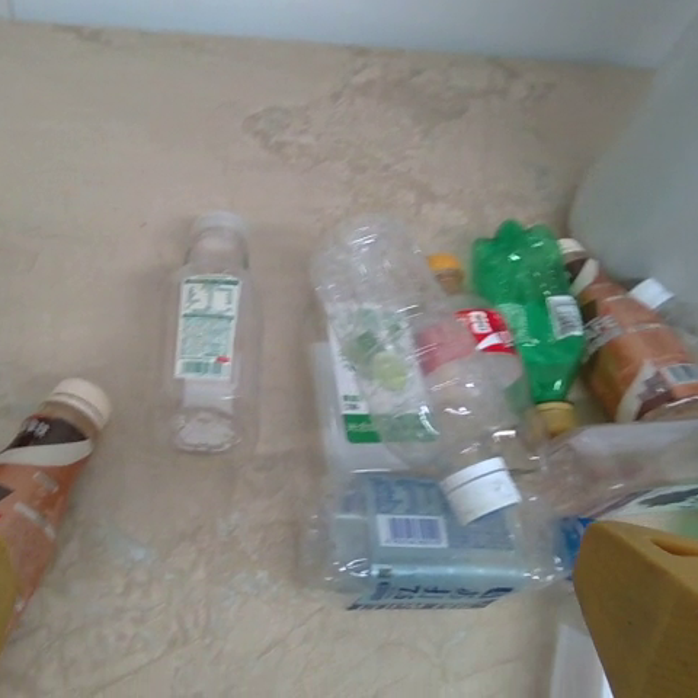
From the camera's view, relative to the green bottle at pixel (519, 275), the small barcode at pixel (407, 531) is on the left.
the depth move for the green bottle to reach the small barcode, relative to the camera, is closer
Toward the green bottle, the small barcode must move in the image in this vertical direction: up.
